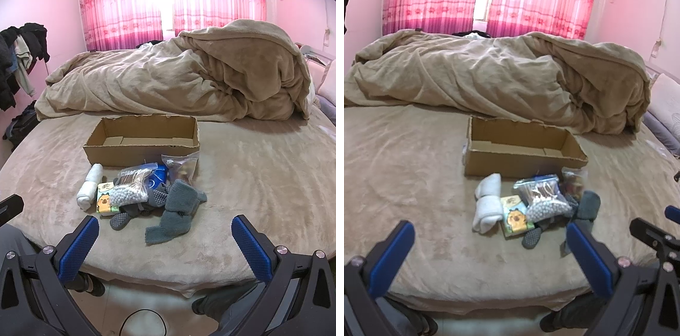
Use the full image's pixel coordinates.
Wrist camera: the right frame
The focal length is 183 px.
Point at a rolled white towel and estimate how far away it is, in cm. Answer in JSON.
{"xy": [488, 207], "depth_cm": 26.7}
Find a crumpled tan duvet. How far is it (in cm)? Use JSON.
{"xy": [496, 78], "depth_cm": 48.2}
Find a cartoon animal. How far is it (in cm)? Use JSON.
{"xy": [516, 218], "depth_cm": 28.0}
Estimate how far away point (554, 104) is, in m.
0.505
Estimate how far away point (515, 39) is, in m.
0.597
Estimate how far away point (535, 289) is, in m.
0.241
